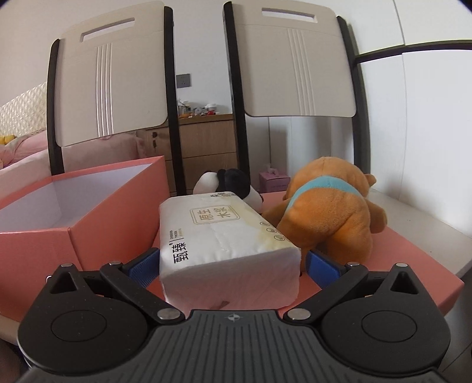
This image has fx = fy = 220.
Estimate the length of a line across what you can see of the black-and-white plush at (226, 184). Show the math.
Actual span ≈ 8.9 cm
Endpoints: (199, 177), (260, 194)
Span in pixels = sqrt((260 - 199)^2 + (194 - 177)^2) = 63 px
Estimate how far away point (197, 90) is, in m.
1.176
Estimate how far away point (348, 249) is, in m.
0.161
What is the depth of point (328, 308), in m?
0.062
